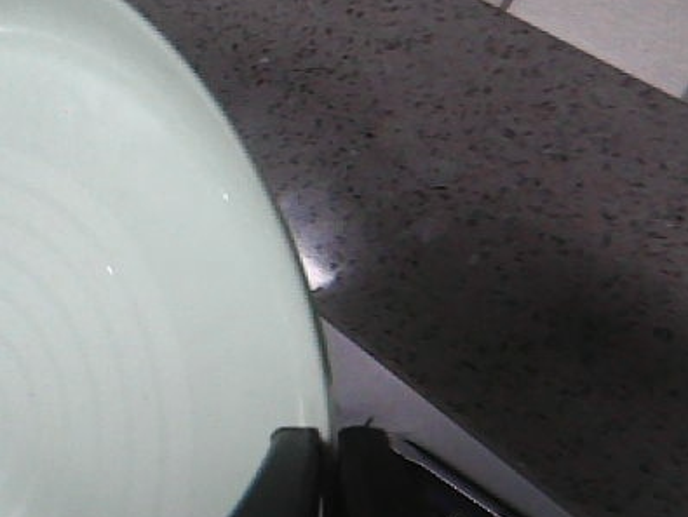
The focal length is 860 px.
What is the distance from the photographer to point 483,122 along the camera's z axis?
25.8 cm

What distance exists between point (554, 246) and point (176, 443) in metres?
0.135

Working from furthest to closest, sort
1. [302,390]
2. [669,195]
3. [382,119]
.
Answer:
[382,119] → [669,195] → [302,390]

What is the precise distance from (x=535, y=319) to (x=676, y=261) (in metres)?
0.039

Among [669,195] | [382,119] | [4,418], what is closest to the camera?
[4,418]

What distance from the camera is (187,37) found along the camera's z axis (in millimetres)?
310

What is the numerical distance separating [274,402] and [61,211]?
0.056 metres

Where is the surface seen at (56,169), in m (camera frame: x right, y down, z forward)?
(-0.053, -0.016, 0.159)

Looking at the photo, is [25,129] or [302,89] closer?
[25,129]

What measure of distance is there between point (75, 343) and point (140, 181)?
0.031 meters

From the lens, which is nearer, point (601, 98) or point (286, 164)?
point (601, 98)

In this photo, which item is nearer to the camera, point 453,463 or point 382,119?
point 453,463

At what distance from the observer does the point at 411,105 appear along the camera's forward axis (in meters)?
0.268

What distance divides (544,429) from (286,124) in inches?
5.02

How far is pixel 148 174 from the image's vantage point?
151mm

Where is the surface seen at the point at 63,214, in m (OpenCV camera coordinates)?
(-0.051, -0.008, 0.158)

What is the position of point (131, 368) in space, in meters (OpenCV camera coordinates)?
(-0.037, 0.019, 0.149)

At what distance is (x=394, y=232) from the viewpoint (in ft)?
0.858

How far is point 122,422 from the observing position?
0.489 feet

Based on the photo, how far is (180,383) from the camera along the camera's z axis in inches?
5.70

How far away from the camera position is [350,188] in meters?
0.270

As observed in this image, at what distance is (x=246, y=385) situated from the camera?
14.0cm

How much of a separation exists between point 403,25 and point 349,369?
111 millimetres
